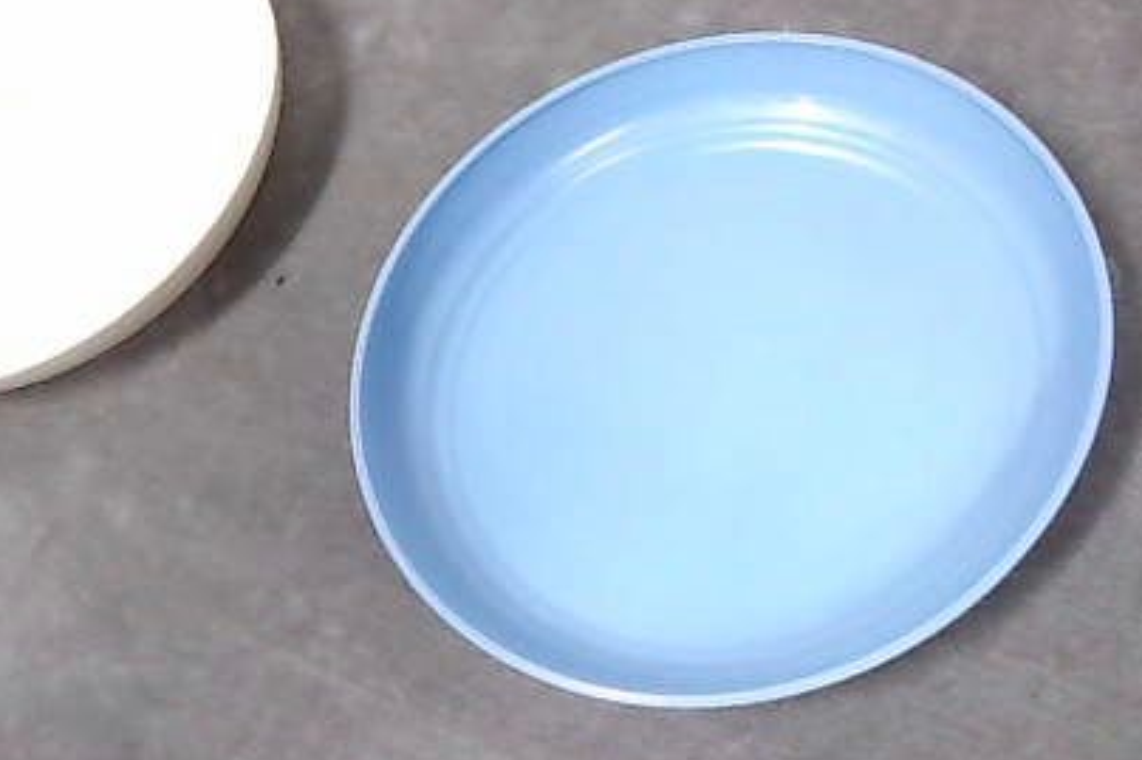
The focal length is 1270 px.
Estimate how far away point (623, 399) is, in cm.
35.7
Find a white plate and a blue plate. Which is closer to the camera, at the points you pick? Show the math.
White plate: at (18, 153), depth ≈ 44.9 cm
Blue plate: at (733, 357), depth ≈ 35.4 cm
Compare the depths: 35.4 < 44.9
Closer to the camera: blue plate
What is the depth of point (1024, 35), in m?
0.377
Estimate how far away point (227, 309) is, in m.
0.410
